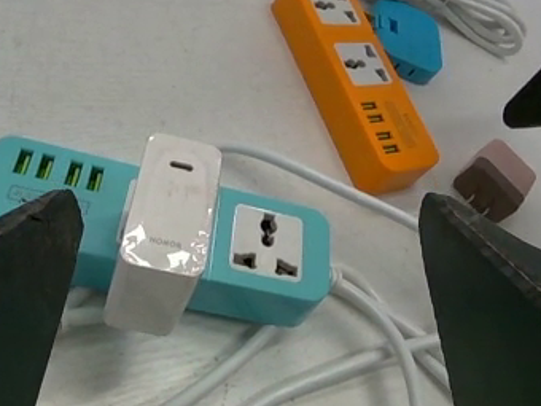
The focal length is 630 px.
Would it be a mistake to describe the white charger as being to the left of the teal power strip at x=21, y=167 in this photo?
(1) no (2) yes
2
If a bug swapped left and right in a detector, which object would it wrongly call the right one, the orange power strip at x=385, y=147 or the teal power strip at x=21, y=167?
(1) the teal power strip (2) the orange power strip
1
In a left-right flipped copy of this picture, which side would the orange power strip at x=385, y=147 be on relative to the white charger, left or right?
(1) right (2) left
2
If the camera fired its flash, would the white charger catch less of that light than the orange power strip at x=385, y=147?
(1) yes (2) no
2
